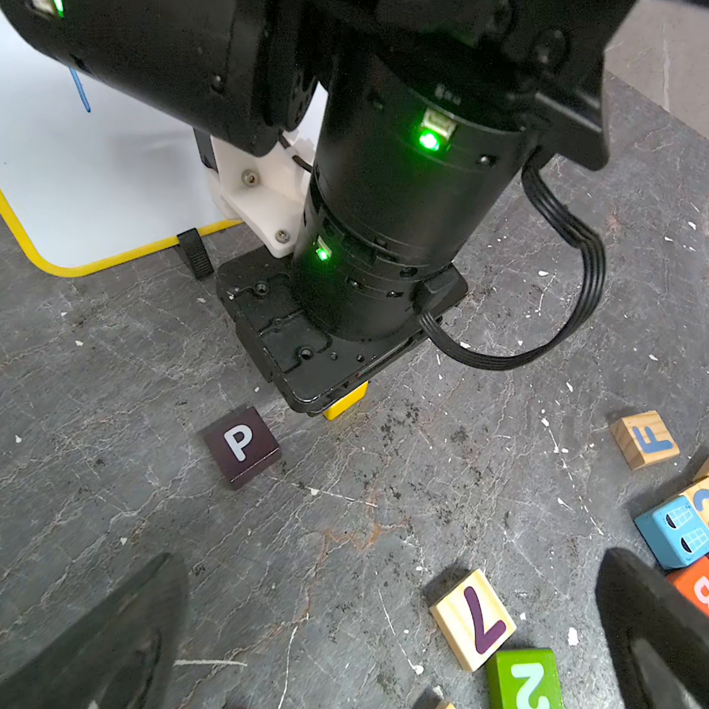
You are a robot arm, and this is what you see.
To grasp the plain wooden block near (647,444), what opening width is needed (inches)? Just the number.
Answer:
1.3
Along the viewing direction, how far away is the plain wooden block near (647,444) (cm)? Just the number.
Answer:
27.2
